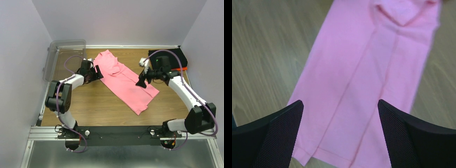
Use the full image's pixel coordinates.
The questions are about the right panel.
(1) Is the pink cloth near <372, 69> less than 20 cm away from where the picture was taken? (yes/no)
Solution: No
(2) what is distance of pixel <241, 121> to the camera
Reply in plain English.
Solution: Pixel <241, 121> sits 31.5 cm from the camera.
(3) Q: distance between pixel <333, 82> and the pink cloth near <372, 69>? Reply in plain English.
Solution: From pixel <333, 82> to the pink cloth near <372, 69> it is 9.2 cm.
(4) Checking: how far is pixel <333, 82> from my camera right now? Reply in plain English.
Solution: The range from the camera to pixel <333, 82> is 31.3 cm.
